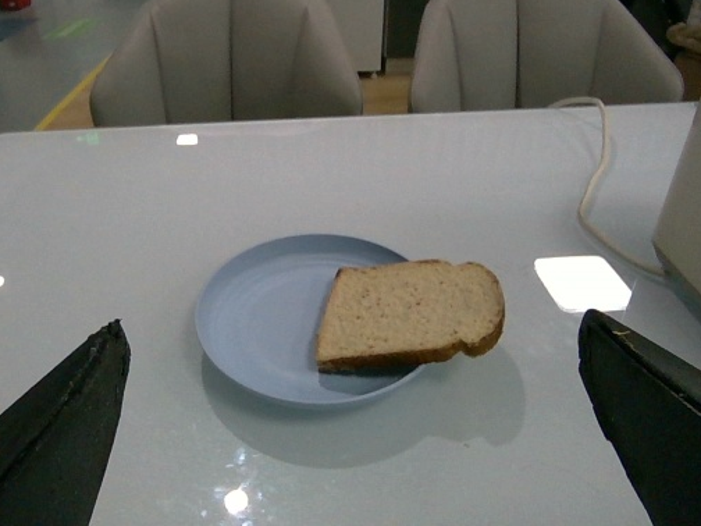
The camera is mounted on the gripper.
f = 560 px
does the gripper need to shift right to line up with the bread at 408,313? yes
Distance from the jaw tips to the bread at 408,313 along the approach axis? ~24.2 cm
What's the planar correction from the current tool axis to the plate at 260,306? 3.0 cm left and 25.1 cm down
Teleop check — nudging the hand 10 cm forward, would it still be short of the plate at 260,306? yes
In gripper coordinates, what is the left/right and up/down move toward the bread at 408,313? 8.3 cm right and 21.5 cm down
